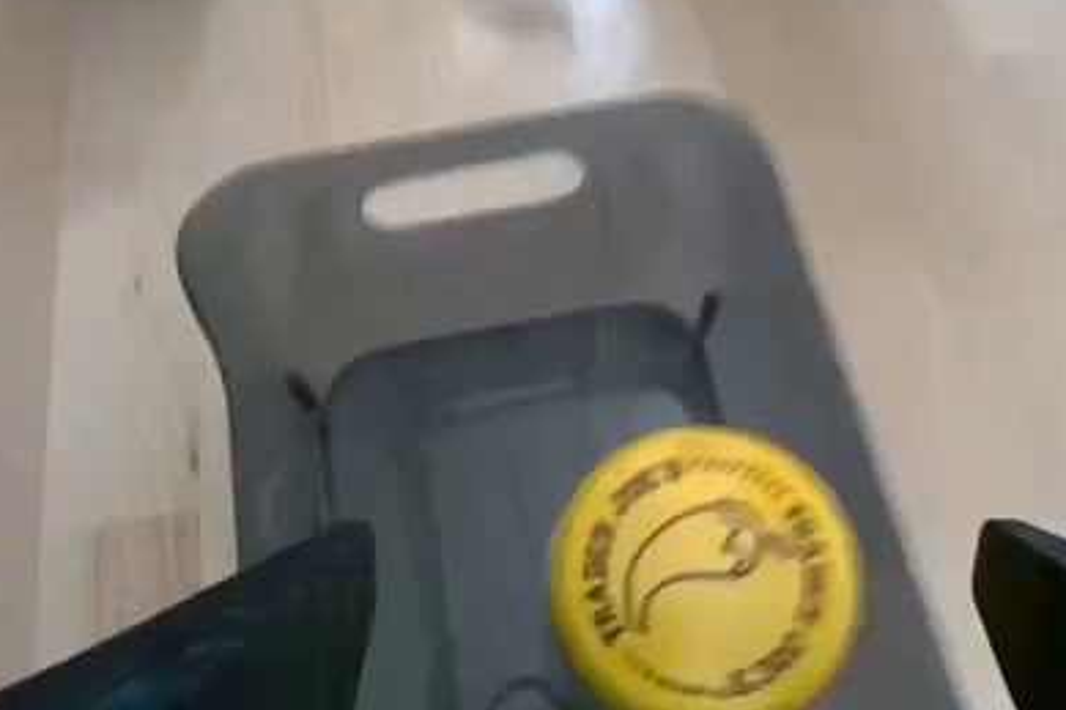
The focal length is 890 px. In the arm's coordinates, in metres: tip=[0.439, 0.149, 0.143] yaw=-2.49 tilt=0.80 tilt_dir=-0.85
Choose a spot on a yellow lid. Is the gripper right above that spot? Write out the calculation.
Yellow lid: at (708, 598)
Spot straight below the gripper: (674, 609)
Offset right in the picture ≈ 0.005 m
Offset up in the picture ≈ 0.002 m
Picture right, in the arm's axes = (cos(yaw), sin(yaw)) = (cos(-2.49), sin(-2.49)) = (-0.795, -0.606)
Picture up, in the arm's axes = (-sin(yaw), cos(yaw)) = (0.606, -0.795)
Move = offset right * picture right + offset up * picture up = 0.005 * (-0.795, -0.606) + 0.002 * (0.606, -0.795) = (-0.003, -0.005) m
Target = tip + move = (0.439, 0.149) + (-0.003, -0.005) = (0.436, 0.144) m
Distance to move = sqrt((-0.003)^2 + (-0.005)^2) = 0.006 m
Lined up (within 0.02 m)? 0.006 < 0.02, so yes
